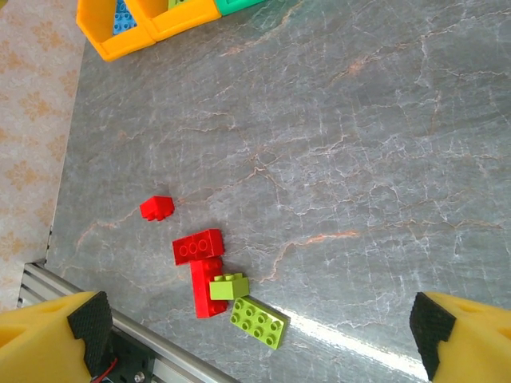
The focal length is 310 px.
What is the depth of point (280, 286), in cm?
33.6
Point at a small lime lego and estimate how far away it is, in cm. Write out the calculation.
Position in the image: (229, 286)
Opposite edges: (209, 288), (248, 285)
Apparent size = √((248 - 209)² + (288 - 285)²) = 39 px
True size ≈ 4.3 cm
Depth = focal length × true size / apparent size = 310 × 4.3 / 39 = 34.2 cm
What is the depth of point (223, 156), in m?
0.394
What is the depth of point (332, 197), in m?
0.315
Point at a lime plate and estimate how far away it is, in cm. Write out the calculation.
Position in the image: (259, 321)
Opposite edges: (234, 304), (283, 335)
Apparent size = √((283 - 234)² + (335 - 304)²) = 58 px
True size ≈ 6.4 cm
Depth = focal length × true size / apparent size = 310 × 6.4 / 58 = 34.2 cm
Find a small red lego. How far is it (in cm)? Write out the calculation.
Position in the image: (157, 207)
Opposite edges: (140, 208), (174, 208)
Apparent size = 174 - 140 = 34 px
True size ≈ 4.5 cm
Depth = focal length × true size / apparent size = 310 × 4.5 / 34 = 41.0 cm
